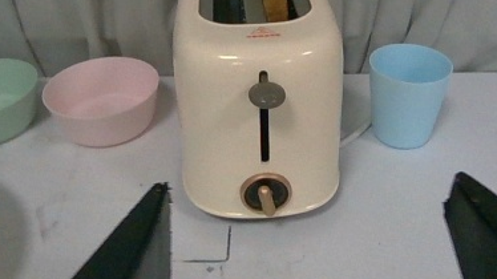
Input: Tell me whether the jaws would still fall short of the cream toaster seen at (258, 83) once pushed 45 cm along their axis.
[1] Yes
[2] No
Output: 2
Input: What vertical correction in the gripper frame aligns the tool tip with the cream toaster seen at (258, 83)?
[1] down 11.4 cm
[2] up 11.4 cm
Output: 1
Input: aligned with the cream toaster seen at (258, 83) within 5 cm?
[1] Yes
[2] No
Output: 2
